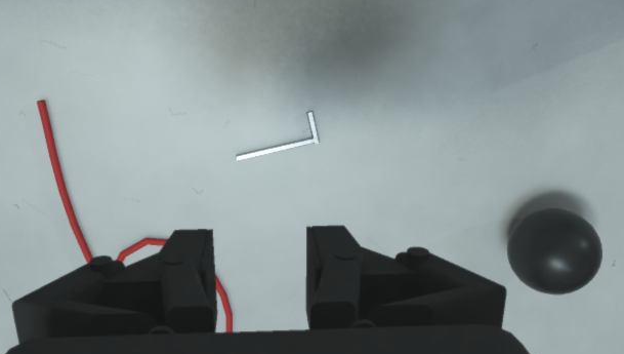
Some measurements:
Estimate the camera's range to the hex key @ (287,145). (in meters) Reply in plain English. It's about 0.273 metres away.
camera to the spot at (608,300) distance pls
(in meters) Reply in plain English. I'd say 0.313 metres.
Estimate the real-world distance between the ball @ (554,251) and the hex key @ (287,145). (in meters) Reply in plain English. The distance is about 0.126 metres.
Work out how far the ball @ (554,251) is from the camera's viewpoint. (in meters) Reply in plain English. Roughly 0.260 metres.
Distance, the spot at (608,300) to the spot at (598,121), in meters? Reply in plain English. My estimate is 0.097 metres.
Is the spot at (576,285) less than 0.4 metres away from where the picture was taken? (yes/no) Yes.
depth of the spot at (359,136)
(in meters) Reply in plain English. The spot at (359,136) sits about 0.277 metres away.
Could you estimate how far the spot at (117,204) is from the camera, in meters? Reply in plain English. About 0.280 metres from the camera.
